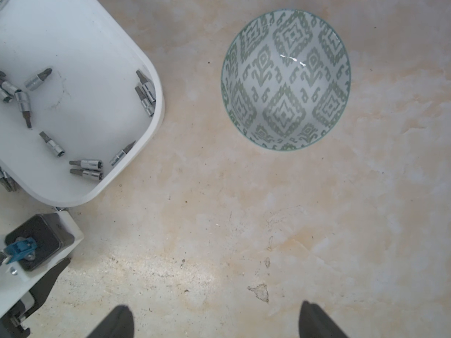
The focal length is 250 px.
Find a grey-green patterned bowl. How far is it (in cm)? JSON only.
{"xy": [287, 63], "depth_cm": 26.8}
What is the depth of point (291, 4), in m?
0.275
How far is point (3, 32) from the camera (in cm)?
28.5
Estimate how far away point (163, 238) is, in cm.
30.4
